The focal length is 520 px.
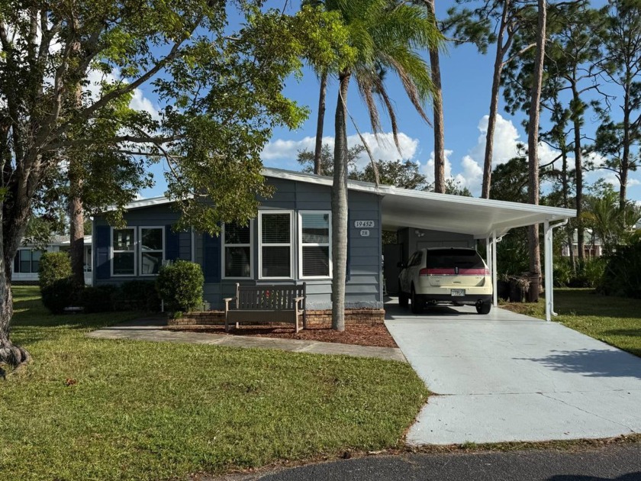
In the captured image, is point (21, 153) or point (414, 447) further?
point (21, 153)

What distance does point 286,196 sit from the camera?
11172 millimetres

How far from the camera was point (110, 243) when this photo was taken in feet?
45.5

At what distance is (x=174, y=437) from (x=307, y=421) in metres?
1.20

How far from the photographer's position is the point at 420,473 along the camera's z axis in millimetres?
3889

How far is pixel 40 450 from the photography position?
4195 mm

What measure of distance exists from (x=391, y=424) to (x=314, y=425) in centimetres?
71

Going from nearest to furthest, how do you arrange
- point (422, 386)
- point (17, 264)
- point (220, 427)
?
point (220, 427), point (422, 386), point (17, 264)

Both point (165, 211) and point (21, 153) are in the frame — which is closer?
point (21, 153)

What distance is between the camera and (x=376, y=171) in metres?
9.51

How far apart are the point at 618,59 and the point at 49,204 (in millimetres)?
30825

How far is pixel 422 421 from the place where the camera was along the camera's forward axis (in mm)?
4953

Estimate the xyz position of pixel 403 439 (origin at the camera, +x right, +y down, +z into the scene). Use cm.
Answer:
(72, 173, 452)

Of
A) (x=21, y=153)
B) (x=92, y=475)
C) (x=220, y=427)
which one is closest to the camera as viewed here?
(x=92, y=475)

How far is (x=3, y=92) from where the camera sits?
6629 mm

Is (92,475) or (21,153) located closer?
(92,475)

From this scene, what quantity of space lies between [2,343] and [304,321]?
5074 mm

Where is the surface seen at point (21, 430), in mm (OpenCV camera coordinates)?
(-2667, 1700, 4629)

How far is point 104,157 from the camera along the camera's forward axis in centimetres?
834

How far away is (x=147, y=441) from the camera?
4359mm

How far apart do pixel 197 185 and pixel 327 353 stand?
10.6 ft

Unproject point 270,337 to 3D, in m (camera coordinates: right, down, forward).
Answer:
(-0.89, 1.73, 9.22)

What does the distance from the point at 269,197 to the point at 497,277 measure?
9.55 meters
